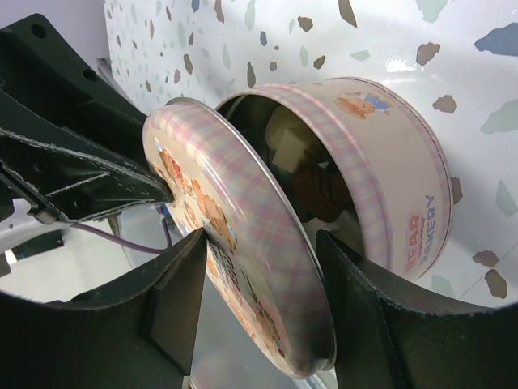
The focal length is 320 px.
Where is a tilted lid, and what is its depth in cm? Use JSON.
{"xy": [212, 194], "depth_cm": 10.8}
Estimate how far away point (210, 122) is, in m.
0.111
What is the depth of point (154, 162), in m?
0.161
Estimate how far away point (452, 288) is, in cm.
16.2
